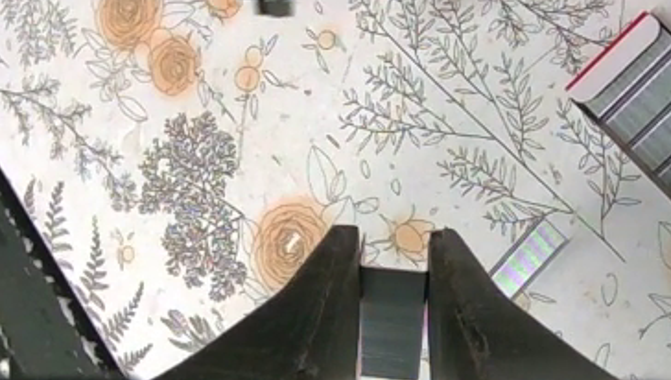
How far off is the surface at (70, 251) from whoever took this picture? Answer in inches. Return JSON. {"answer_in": 15.8}
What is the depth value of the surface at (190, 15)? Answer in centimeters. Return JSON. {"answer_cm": 36.9}
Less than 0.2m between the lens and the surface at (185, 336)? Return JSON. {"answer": false}
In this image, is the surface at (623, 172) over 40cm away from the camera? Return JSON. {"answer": false}
